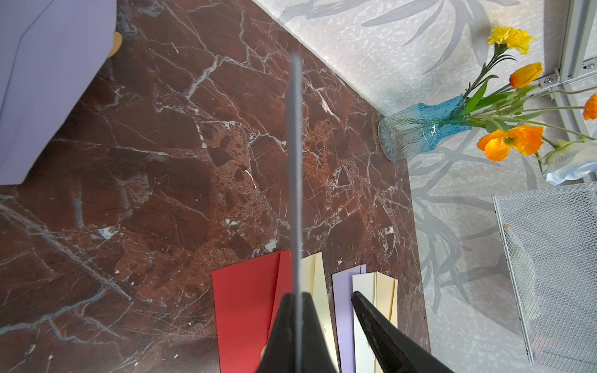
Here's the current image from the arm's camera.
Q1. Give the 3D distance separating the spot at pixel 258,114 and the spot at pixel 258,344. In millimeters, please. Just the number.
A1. 287

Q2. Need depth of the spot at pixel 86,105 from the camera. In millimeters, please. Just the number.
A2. 185

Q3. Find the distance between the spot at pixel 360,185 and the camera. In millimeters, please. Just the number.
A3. 483

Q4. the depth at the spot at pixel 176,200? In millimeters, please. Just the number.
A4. 221

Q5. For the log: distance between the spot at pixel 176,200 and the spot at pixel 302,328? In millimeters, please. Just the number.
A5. 200

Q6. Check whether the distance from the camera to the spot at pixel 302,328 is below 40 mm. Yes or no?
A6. No

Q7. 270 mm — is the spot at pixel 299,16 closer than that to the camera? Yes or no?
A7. No

